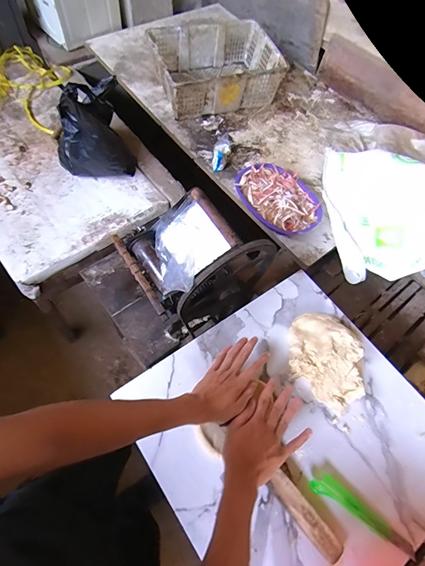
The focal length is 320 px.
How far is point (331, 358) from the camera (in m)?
0.621
